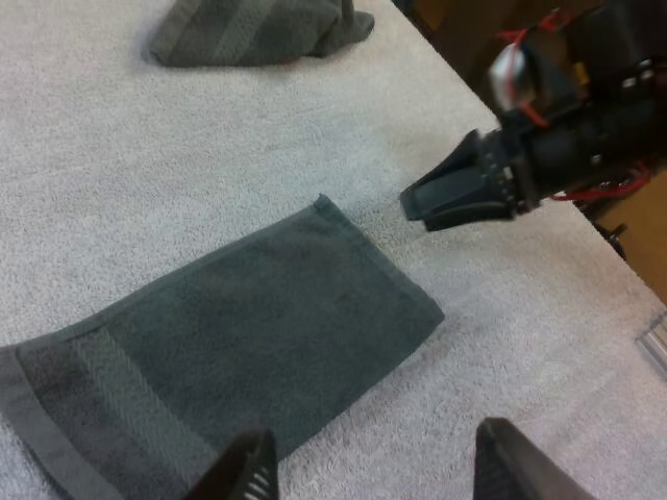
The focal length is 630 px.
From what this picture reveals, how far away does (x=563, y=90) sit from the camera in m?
0.40

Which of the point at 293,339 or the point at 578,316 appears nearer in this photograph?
the point at 293,339

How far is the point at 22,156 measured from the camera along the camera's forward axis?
0.38 meters

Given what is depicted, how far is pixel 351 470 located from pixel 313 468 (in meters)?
0.03

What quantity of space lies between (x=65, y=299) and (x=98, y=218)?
57mm

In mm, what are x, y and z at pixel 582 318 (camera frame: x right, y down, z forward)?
(206, 50, 557)

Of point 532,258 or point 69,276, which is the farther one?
point 532,258

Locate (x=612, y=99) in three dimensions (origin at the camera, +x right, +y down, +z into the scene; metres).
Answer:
(0.161, -0.098, 0.388)

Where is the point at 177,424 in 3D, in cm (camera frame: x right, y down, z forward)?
(-9.1, 8.9, 34.4)

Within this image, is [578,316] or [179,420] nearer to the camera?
[179,420]

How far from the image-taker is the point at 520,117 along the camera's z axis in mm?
411

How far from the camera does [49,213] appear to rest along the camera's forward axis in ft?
1.21

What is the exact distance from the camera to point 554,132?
0.40 metres

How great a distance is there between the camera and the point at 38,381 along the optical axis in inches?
12.62

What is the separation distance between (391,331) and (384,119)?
205 mm

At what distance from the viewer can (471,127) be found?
613 millimetres

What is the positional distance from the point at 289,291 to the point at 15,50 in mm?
233

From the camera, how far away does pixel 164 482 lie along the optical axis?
0.33 meters

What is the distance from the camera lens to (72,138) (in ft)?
1.31

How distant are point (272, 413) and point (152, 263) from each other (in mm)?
115

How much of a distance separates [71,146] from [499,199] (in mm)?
271
